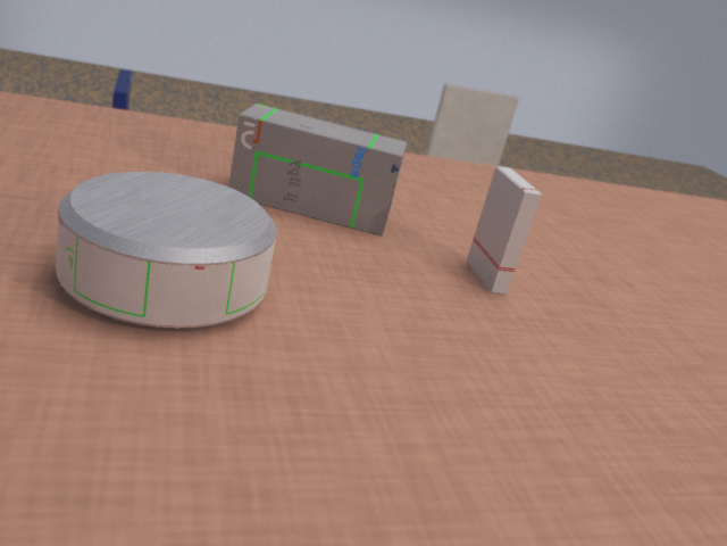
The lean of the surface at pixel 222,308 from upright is 0°.
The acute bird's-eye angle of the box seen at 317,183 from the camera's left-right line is 8°.
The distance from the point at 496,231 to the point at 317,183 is 103 mm.
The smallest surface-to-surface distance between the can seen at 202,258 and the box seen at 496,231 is 120 mm.
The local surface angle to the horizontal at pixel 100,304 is 89°.
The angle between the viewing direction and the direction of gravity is 65°.
